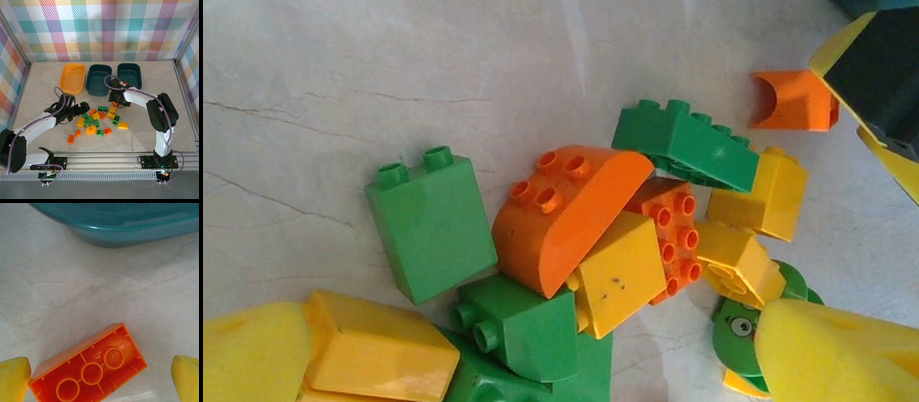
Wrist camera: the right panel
- Would the gripper still be short of the yellow brick located at (379, 347) after advancing 3 cm in the direction it points?
a. Yes
b. No
- b. No
- Compute the x-y correction (tool frame, no approach) needed to point the gripper at the yellow brick located at (379, 347).
a. left 3.9 cm / down 2.9 cm
b. right 3.9 cm / down 2.9 cm
c. left 3.9 cm / up 2.9 cm
d. right 3.9 cm / up 2.9 cm
- a. left 3.9 cm / down 2.9 cm
